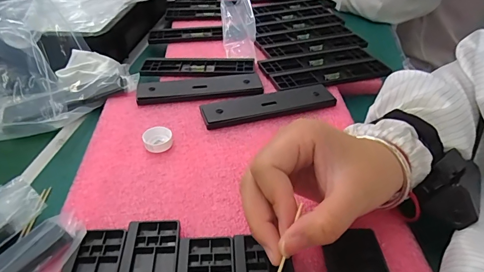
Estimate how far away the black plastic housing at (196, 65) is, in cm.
49.8
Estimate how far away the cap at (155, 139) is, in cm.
37.7
